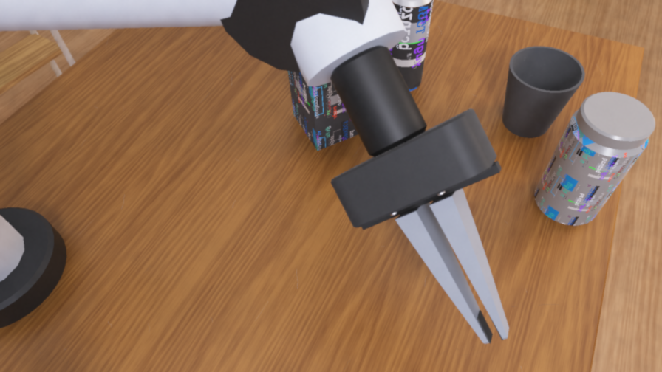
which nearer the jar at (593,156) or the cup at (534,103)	the jar
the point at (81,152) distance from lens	59.9 centimeters
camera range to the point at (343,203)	32.2 centimeters
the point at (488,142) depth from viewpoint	30.7 centimeters
